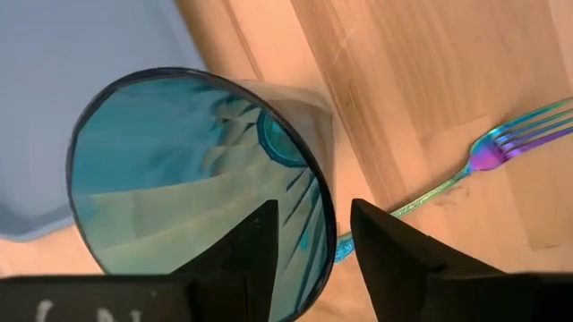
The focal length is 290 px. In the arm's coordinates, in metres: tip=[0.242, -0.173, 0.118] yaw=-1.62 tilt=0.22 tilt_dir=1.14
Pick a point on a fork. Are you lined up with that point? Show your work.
Fork: at (502, 142)
Where the gripper would land: (335, 146)
Offset right in the image: about 0.115 m
Offset up in the image: about 0.009 m
Image right, in the arm's axes = (cos(yaw), sin(yaw)) = (cos(-1.62), sin(-1.62)) = (-0.049, -0.999)
Image up, in the arm's axes = (-sin(yaw), cos(yaw)) = (0.999, -0.049)
Move = offset right * image right + offset up * image up = 0.115 * (-0.049, -0.999) + 0.009 * (0.999, -0.049) = (0.003, -0.115) m
Target = tip + move = (0.242, -0.173) + (0.003, -0.115) = (0.245, -0.288) m
Length of the move = sqrt(0.003^2 + (-0.115)^2) = 0.115 m
Lined up (within 0.02 m)? 0.115 >= 0.02, so no
